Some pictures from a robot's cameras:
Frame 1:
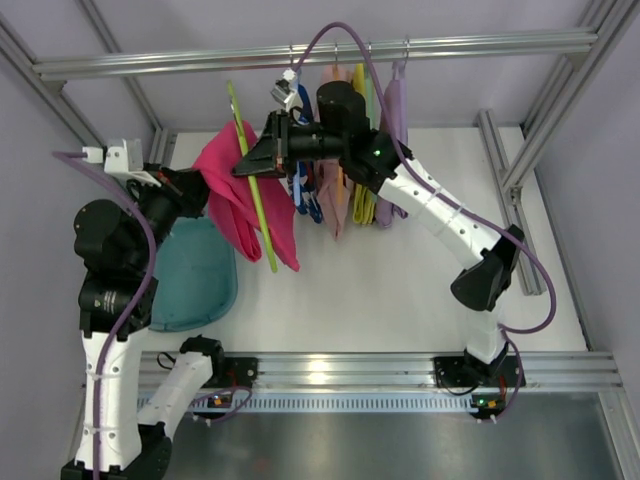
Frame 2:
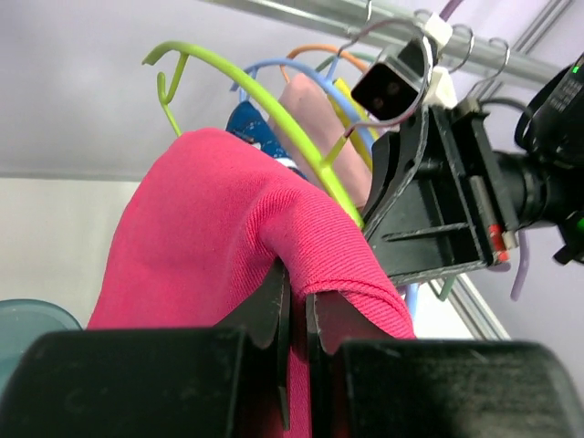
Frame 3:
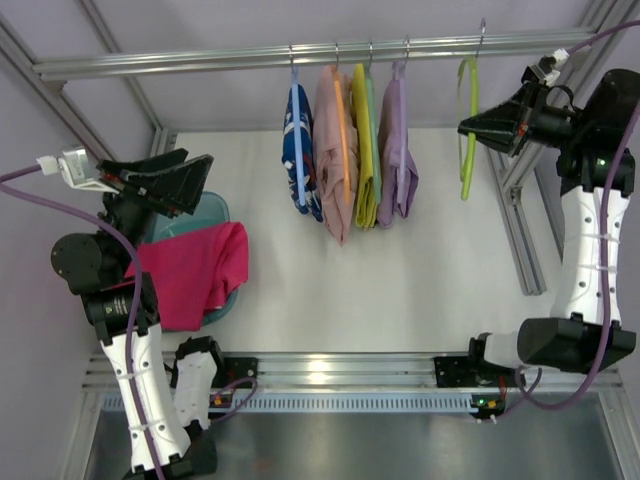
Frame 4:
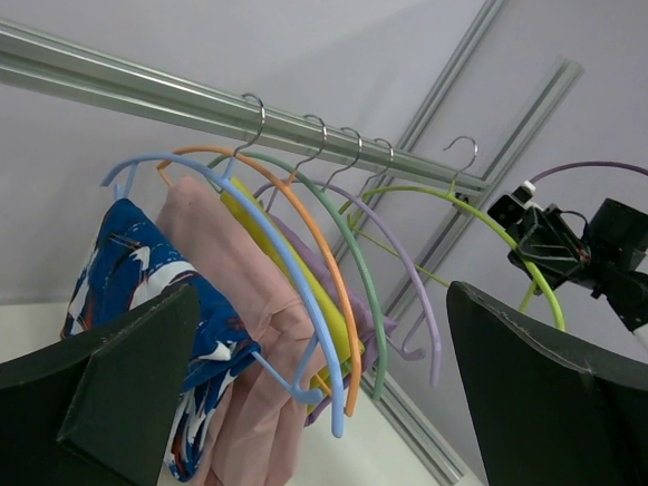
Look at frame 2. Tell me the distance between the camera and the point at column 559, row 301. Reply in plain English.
The camera sees the point at column 559, row 301 at a depth of 0.779 m.

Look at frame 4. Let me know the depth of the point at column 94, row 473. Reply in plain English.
Relative to the camera, the point at column 94, row 473 sits at a depth of 0.084 m.

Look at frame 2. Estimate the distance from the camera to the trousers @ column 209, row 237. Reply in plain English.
The picture puts the trousers @ column 209, row 237 at a depth of 0.161 m.

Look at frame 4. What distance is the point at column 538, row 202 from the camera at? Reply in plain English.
Measured from the camera, the point at column 538, row 202 is 0.846 m away.

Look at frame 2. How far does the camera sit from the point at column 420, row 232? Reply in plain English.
The point at column 420, row 232 appears at a camera distance of 0.194 m.

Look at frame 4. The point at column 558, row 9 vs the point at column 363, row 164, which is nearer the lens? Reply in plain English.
Of the two, the point at column 558, row 9 and the point at column 363, row 164, the one nearest the camera is the point at column 363, row 164.

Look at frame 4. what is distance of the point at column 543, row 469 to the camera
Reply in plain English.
From the lens, the point at column 543, row 469 is about 0.085 m away.

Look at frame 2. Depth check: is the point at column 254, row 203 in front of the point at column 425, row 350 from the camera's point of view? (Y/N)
N

